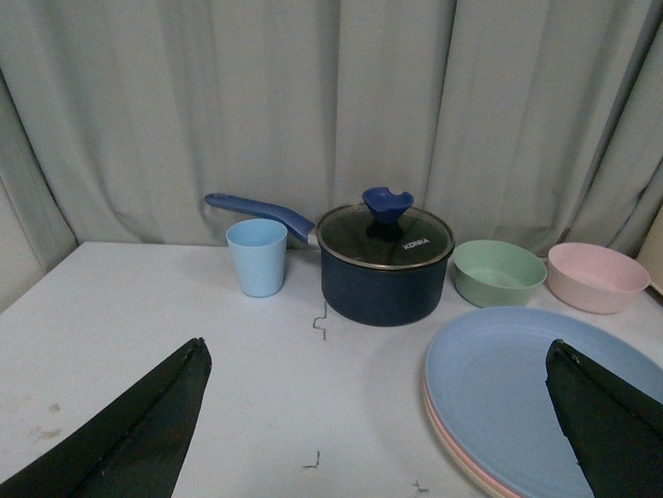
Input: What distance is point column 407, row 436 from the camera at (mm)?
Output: About 368 mm.
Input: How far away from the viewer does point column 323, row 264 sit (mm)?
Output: About 512 mm.
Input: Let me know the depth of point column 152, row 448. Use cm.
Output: About 7.6 cm.
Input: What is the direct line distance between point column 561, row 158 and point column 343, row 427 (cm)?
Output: About 44.6 cm.
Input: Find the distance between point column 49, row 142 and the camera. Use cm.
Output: About 54.3 cm.
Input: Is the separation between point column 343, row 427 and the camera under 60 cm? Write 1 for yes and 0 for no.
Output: 1
